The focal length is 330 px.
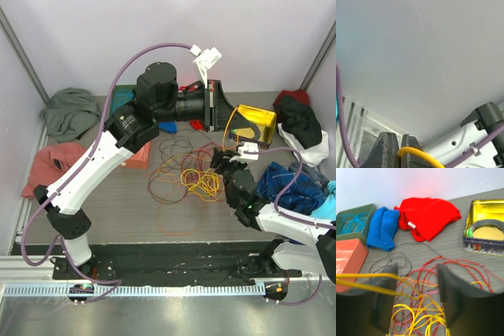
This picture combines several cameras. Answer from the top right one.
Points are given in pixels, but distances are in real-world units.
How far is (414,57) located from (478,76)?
0.152 metres

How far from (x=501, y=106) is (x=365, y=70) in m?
0.331

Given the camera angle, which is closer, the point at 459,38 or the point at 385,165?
the point at 385,165

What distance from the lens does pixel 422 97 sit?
0.803 meters

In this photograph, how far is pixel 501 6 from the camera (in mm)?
620

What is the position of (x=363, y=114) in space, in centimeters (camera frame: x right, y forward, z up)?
(-14.4, 83.0, -7.8)

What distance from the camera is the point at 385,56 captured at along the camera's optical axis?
716 millimetres

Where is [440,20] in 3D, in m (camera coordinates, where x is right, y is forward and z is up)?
(0.039, 0.647, 0.123)

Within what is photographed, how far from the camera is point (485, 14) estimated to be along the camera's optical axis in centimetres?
63.4

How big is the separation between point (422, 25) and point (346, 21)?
151 millimetres

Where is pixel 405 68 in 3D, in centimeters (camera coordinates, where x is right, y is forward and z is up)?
(-3.3, 74.0, 3.4)

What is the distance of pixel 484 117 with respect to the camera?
417 mm

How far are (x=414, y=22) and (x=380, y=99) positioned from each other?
0.242m

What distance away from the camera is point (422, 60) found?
0.722 metres

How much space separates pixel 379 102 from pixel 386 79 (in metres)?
0.082

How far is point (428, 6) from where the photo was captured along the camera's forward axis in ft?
2.057

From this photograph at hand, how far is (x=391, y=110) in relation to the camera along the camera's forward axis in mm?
843

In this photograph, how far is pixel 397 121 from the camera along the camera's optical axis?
87.2 centimetres
